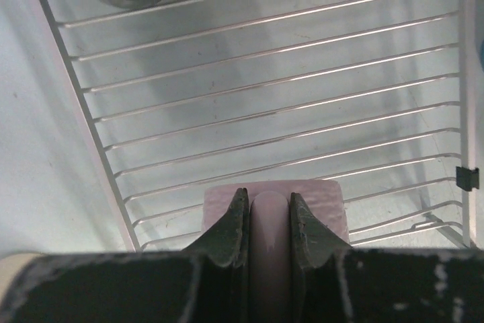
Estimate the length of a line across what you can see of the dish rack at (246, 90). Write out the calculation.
True size: about 30.9 cm
Edges: (82, 125), (474, 125)
Apparent size = 474 - 82 = 392 px
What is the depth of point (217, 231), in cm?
8.9
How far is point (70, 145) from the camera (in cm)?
28.1
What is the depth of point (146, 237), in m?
0.32
